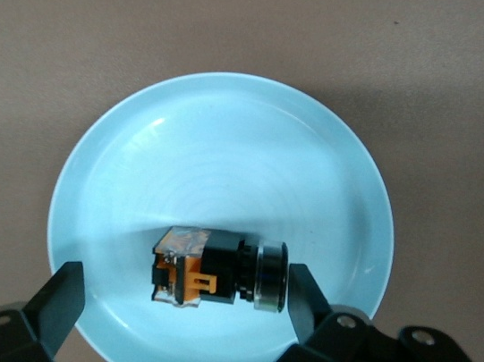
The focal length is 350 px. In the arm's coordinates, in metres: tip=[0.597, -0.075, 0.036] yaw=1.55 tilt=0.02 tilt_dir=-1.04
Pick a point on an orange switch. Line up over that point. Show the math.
Orange switch: at (217, 270)
Spot straight below the gripper: (186, 277)
Gap right in the image ≈ 0.015 m
Gap up in the image ≈ 0.003 m
Image right, in the arm's axes = (cos(yaw), sin(yaw)) = (cos(1.55), sin(1.55)) = (0.021, 1.000)
Image up, in the arm's axes = (-sin(yaw), cos(yaw)) = (-1.000, 0.021)
Move = gap right × image right + gap up × image up = 0.015 × (0.021, 1.000) + 0.003 × (-1.000, 0.021) = (-0.003, 0.015) m
New position = tip + move = (0.597, -0.075) + (-0.003, 0.015) = (0.594, -0.060) m
Length of the move = √((-0.003)² + 0.015²) = 0.015 m
Lined up already (within 0.02 m)? 0.015 < 0.02, so yes
